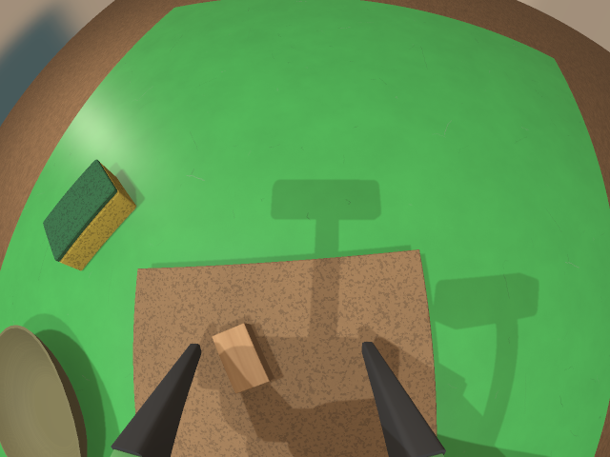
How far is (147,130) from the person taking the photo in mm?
290

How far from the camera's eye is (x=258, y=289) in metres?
0.186

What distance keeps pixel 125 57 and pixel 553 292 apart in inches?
27.19

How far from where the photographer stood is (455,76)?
0.288 m

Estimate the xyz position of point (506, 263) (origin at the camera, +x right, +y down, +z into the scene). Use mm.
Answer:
(174, 30, 202)

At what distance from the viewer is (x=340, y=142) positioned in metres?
0.258

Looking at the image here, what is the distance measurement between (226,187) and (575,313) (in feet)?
1.166

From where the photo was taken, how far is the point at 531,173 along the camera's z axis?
0.231 metres

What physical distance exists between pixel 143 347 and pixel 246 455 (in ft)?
0.349

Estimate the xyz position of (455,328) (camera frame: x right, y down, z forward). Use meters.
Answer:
(0.115, 0.077, 0.188)

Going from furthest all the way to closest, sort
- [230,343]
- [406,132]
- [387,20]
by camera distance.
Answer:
[387,20], [406,132], [230,343]

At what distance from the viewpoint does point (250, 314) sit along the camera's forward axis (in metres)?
0.181

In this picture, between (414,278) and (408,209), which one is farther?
(408,209)

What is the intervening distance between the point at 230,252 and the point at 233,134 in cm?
12.5

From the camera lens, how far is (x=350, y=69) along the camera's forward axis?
0.979 feet

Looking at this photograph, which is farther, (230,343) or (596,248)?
(596,248)

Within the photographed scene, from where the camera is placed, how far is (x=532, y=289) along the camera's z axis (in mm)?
190

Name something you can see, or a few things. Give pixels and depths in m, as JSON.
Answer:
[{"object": "box", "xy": [296, 346], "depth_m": 0.171}, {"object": "bowl", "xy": [38, 397], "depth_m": 0.174}, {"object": "sponge", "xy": [87, 216], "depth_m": 0.206}, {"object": "block", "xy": [242, 358], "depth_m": 0.155}]
